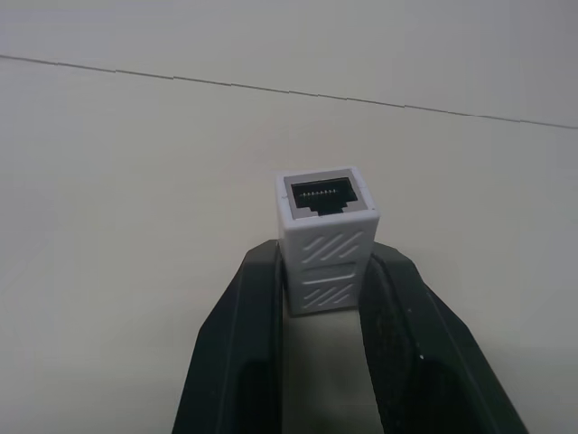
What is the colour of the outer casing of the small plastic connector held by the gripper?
The outer casing of the connector is white.

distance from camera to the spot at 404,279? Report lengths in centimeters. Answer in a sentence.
Relative to the camera, the spot at 404,279 sits at a depth of 7.3 centimeters.

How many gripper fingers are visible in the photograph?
Two gripper fingers are visible.

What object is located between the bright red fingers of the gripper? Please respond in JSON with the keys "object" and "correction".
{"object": "a small plastic connector block with a socket", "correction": "The fingers of the gripper are black, not bright red."}

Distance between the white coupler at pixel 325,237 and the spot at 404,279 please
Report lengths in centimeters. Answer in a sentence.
The segment joining the white coupler at pixel 325,237 and the spot at 404,279 has a length of 1.8 centimeters.

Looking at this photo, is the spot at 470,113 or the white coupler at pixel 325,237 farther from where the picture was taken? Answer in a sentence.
Depth comparison of the spot at 470,113 and the white coupler at pixel 325,237: the farther is the spot at 470,113.

